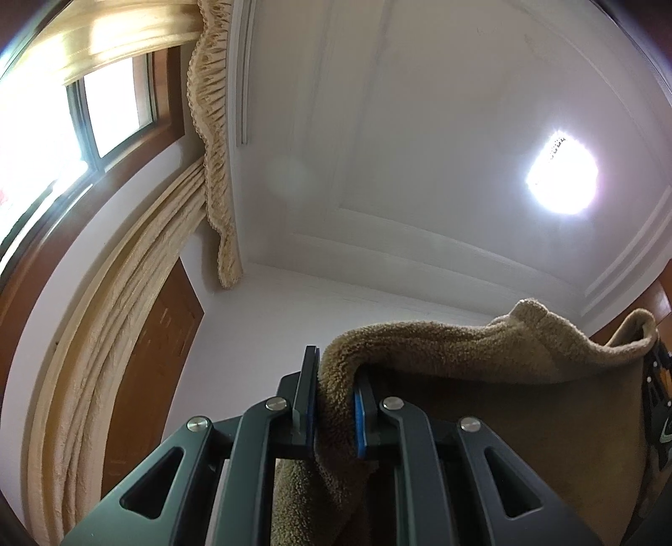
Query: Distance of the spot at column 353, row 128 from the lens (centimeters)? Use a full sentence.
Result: Relative to the camera, the spot at column 353, row 128 sits at a depth of 154.3 centimeters.
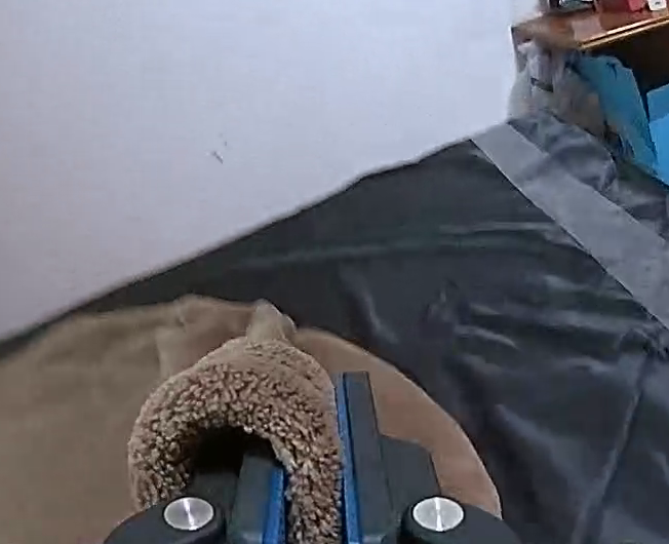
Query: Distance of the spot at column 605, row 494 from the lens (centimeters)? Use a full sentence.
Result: Relative to the camera, the spot at column 605, row 494 sits at a depth of 24.2 centimeters.
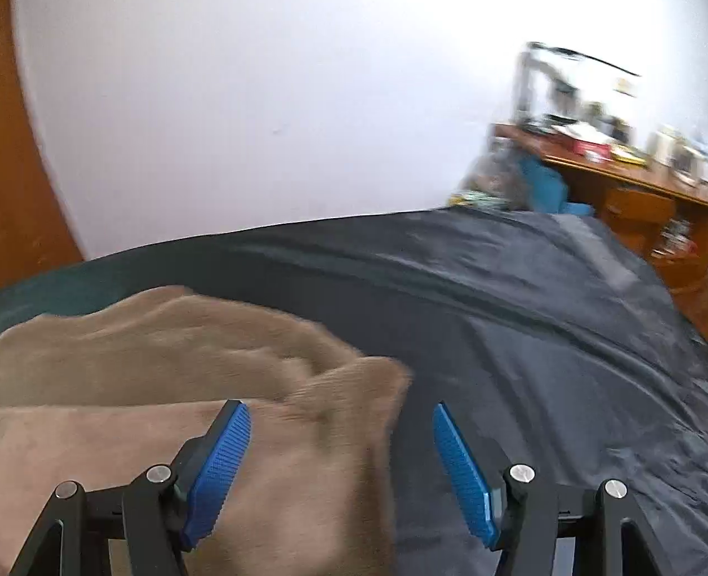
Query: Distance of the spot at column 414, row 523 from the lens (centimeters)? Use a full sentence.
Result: Relative to the camera, the spot at column 414, row 523 sits at a depth of 14.6 centimeters.
